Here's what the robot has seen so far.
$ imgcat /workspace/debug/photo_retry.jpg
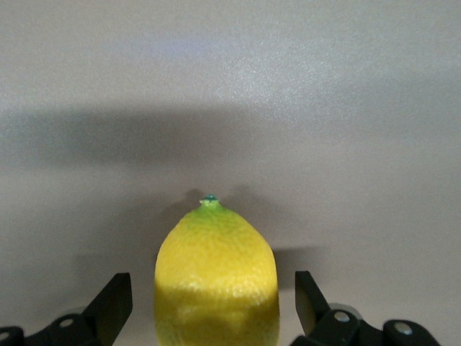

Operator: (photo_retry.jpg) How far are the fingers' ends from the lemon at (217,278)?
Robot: around 2.4in
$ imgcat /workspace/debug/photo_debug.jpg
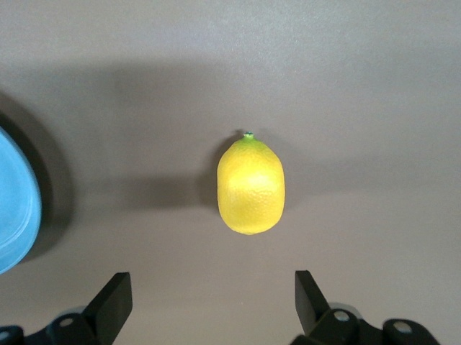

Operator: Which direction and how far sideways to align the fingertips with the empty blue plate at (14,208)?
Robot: 7.5in to the left
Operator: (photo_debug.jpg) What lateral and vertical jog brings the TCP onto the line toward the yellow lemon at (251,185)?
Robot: 1.0in to the right, then 1.7in up
